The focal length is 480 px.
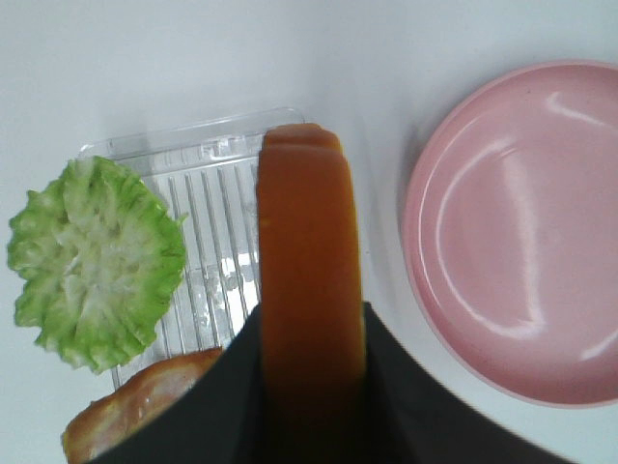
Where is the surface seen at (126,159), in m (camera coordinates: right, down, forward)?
(-0.121, -0.035, 0.320)

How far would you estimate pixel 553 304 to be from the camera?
0.32 meters

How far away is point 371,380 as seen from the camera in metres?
0.09

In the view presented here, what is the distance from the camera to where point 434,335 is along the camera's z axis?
1.055 ft

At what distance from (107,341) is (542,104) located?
301mm

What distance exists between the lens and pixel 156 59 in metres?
0.32

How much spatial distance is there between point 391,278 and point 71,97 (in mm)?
245

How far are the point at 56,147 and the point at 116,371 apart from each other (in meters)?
0.15

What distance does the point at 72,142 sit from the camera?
0.32 m

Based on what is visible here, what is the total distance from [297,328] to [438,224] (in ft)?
0.83

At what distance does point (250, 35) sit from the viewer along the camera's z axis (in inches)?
12.66

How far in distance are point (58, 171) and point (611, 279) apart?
373 millimetres

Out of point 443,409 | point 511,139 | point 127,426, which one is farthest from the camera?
point 511,139

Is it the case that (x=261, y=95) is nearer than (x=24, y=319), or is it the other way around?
(x=24, y=319)

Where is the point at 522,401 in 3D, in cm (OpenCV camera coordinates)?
(13.3, 11.7, 29.7)

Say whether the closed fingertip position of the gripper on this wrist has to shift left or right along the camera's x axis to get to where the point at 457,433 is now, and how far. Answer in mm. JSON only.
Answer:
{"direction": "right", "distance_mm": 20}

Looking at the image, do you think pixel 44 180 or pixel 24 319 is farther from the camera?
pixel 44 180

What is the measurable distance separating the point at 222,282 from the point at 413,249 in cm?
12.8

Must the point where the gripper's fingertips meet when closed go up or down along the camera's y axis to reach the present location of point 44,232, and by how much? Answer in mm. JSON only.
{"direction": "up", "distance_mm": 21}

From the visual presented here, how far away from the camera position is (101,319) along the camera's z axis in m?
0.26

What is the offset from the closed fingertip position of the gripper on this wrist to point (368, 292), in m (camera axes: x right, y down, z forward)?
(0.041, 0.023, 0.201)

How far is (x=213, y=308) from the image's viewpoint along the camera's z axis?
1.048ft

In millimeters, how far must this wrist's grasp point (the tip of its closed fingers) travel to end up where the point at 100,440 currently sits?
184

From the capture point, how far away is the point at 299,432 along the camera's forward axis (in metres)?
0.08

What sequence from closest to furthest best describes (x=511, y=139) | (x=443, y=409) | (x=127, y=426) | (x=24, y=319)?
(x=443, y=409) < (x=24, y=319) < (x=127, y=426) < (x=511, y=139)

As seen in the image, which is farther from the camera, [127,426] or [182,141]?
[182,141]

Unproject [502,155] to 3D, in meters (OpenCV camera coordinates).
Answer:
(0.129, -0.037, 0.318)
